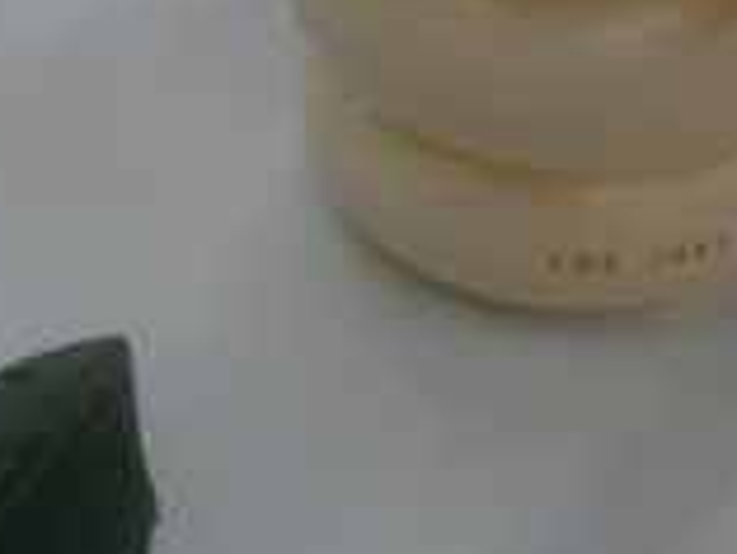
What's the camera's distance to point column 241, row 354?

18.8 cm

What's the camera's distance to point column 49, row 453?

7.9 cm

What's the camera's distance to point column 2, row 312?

19.8 cm

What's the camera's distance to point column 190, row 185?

21.8 cm

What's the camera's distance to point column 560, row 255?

16.7 cm

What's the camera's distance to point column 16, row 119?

23.6 cm

